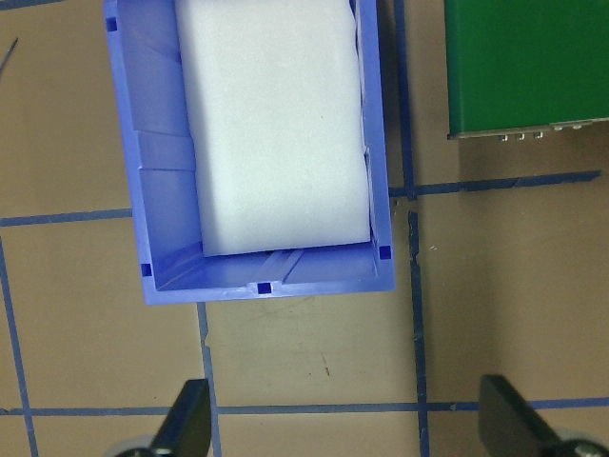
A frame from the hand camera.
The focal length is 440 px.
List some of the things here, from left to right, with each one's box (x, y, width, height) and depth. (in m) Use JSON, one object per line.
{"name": "blue plastic bin", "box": [105, 0, 290, 305], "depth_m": 0.368}
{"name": "white foam sheet", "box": [176, 0, 194, 256], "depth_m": 0.428}
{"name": "green box", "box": [445, 0, 164, 138], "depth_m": 0.360}

